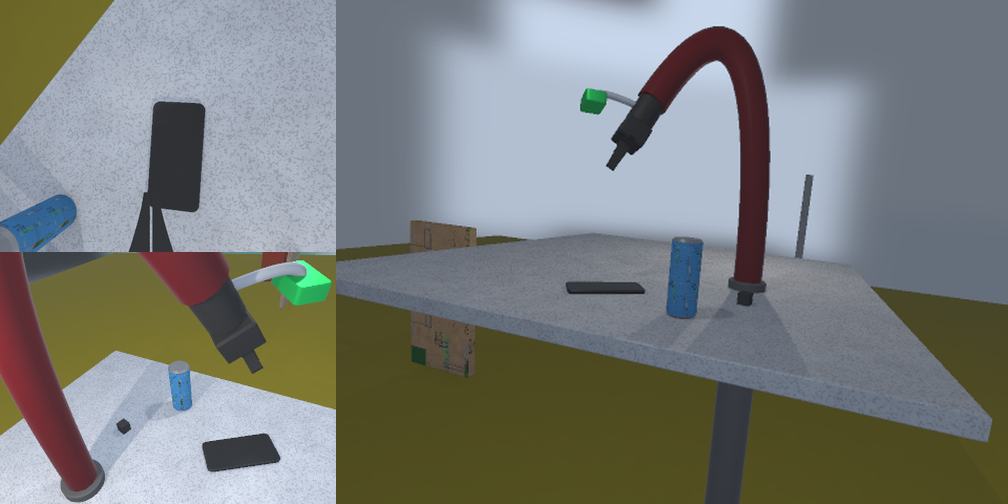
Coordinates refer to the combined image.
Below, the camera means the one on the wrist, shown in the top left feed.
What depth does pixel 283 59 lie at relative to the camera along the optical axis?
13.55 inches

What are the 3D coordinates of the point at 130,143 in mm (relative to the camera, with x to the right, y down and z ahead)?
(-57, 26, 367)

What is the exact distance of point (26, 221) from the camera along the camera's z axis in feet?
0.902

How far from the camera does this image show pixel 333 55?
0.337 meters

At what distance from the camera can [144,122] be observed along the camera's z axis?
36.5cm

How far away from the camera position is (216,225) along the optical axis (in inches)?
13.85

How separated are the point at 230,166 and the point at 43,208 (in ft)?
0.860

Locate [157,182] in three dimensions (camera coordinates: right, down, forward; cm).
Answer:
(-1.5, 8.2, 35.3)

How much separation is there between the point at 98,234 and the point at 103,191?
0.223ft

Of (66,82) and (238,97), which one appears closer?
(238,97)

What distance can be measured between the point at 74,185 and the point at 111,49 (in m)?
0.220

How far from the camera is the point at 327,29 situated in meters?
0.339

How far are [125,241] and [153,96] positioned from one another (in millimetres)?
225

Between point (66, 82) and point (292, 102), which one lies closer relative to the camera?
point (292, 102)

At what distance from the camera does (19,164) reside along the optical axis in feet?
1.270

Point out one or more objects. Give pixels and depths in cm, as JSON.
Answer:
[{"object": "can", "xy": [29, 227], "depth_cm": 27.1}, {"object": "phone", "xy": [176, 155], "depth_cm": 35.1}]

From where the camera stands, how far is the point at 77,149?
0.376 meters
